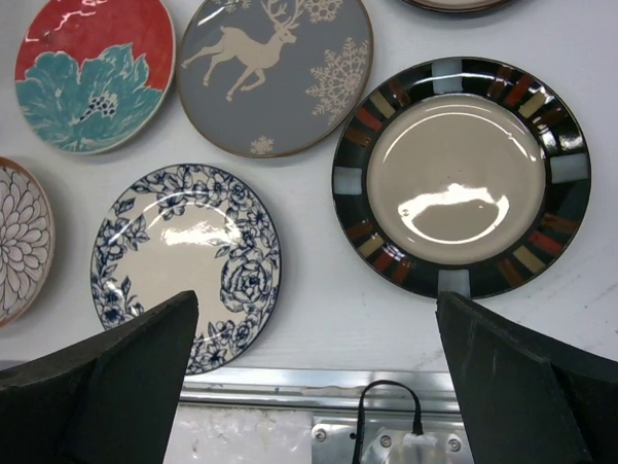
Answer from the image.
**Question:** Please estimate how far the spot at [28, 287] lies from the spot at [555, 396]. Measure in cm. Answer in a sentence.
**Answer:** The vector from the spot at [28, 287] to the spot at [555, 396] has a length of 53.6 centimetres.

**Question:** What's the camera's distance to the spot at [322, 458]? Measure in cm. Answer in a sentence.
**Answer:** The image puts the spot at [322, 458] at a depth of 35.1 centimetres.

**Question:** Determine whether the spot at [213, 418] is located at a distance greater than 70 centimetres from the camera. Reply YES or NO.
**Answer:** NO.

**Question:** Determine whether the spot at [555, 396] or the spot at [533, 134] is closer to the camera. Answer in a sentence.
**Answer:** In the comparison between the spot at [555, 396] and the spot at [533, 134], the closer to the camera is the spot at [555, 396].

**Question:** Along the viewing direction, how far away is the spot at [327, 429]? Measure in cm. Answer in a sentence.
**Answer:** Looking through the camera, the spot at [327, 429] is about 37.1 centimetres away.

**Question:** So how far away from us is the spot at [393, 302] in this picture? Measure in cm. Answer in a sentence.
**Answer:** From where the picture was taken, the spot at [393, 302] is about 37.6 centimetres away.

